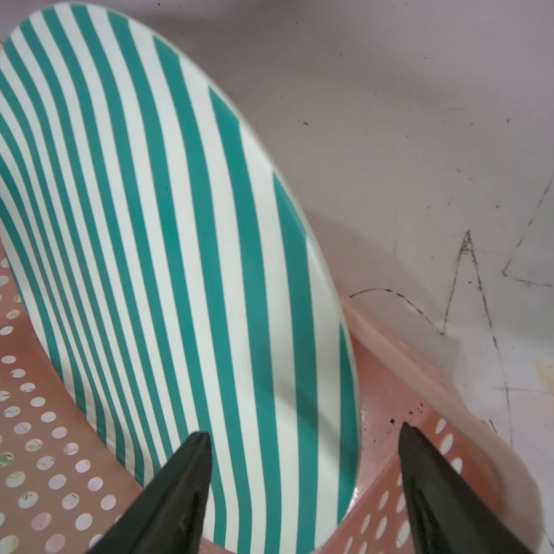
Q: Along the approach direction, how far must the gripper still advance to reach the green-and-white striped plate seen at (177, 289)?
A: 49 mm
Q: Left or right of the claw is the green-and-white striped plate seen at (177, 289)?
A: Left
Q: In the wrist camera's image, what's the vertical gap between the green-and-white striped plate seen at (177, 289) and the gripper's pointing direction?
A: Up by 24 mm
